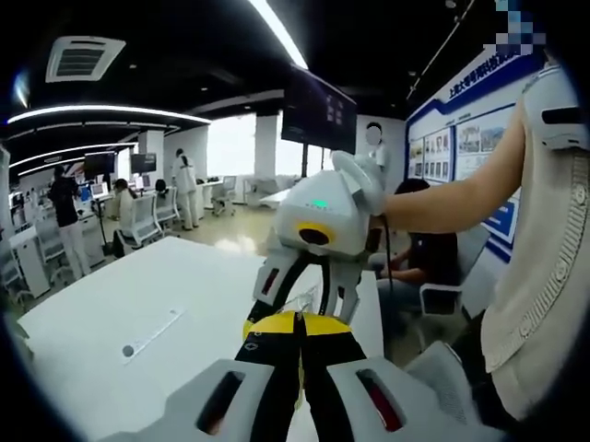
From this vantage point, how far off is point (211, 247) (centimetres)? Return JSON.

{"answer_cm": 95.6}

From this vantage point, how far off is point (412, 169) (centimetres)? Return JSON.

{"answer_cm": 349.1}

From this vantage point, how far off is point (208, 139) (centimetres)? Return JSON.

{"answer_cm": 515.8}

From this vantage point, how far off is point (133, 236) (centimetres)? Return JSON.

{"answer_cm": 167.7}

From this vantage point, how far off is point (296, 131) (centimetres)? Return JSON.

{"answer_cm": 72.9}

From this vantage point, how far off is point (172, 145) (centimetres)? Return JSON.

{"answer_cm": 538.2}

